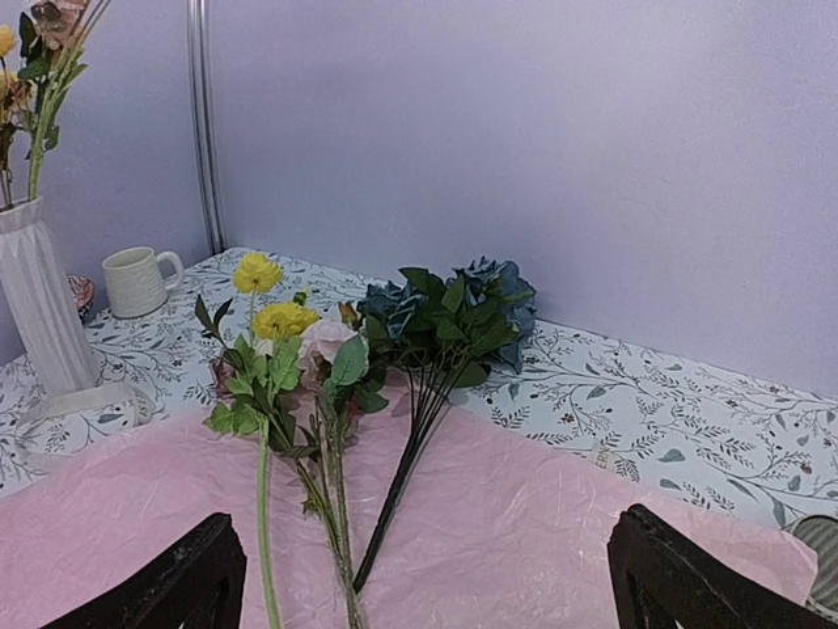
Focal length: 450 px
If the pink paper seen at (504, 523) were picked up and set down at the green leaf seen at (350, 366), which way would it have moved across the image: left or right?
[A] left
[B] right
[A] left

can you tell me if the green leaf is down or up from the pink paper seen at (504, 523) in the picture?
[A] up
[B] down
[A] up

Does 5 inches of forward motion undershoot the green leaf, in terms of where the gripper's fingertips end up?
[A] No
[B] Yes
[B] Yes

